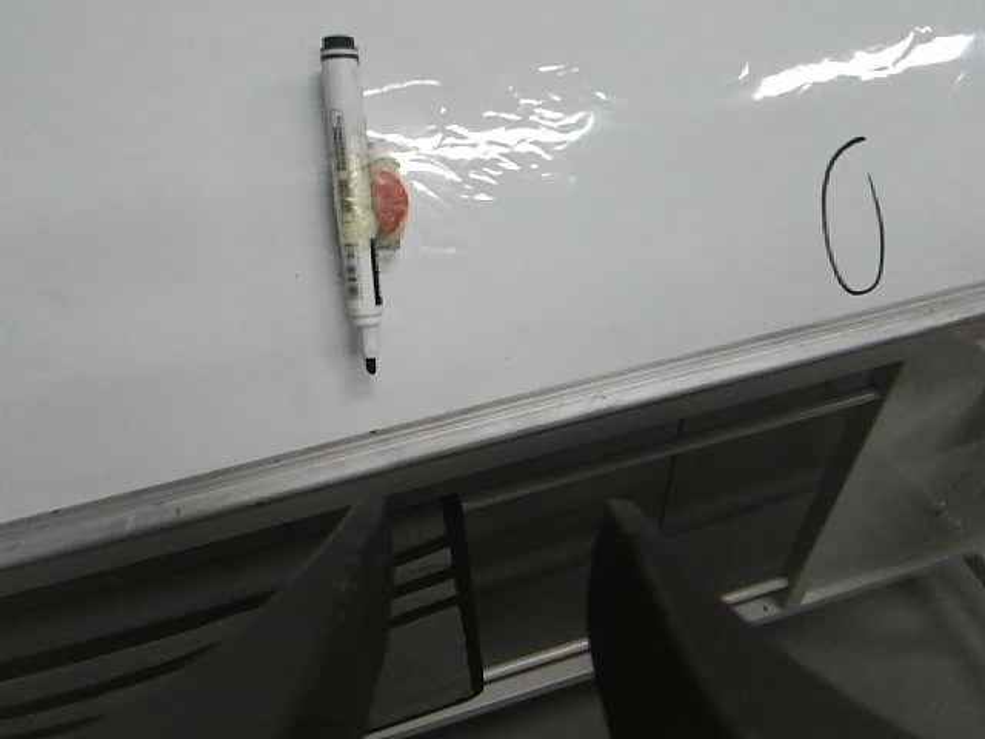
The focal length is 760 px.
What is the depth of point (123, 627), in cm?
42.4
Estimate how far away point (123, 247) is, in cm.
31.0
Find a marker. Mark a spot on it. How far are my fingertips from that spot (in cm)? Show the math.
Where the fingertips would meet: at (490, 554), depth ≈ 11.6 cm
Marker: at (340, 54), depth ≈ 29.1 cm
Forward = object depth - fingertip depth = 29.1 - 11.6 = 17.5 cm
Right of the fingertips ≈ -5.8 cm
Down from the fingertips ≈ -14.1 cm
Straight-line distance = √(forward² + right² + down²) = √(17.5² + (-5.8)² + (-14.1)²) = 23.2 cm
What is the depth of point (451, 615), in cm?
53.7
